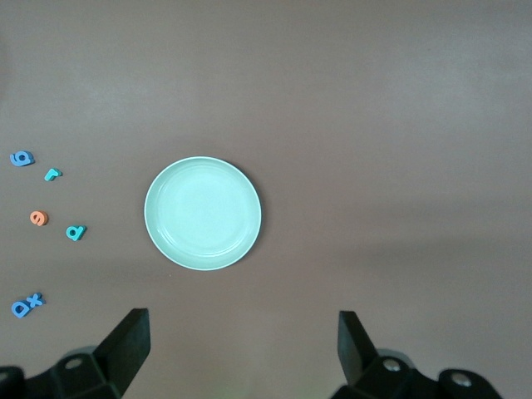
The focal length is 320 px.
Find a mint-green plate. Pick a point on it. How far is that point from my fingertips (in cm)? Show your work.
Where the fingertips would meet: pixel (246, 317), depth ~ 16.4 cm
Mint-green plate: pixel (202, 205), depth ~ 56.3 cm
Forward = object depth - fingertip depth = 56.3 - 16.4 = 39.9 cm
Right of the fingertips ~ -10.4 cm
Down from the fingertips ~ -5.1 cm
Straight-line distance = sqrt(forward**2 + right**2 + down**2) = sqrt(39.9**2 + (-10.4)**2 + (-5.1)**2) = 41.5 cm
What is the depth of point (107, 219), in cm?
57.8
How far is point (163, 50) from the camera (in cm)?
51.9
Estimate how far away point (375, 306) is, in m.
0.595
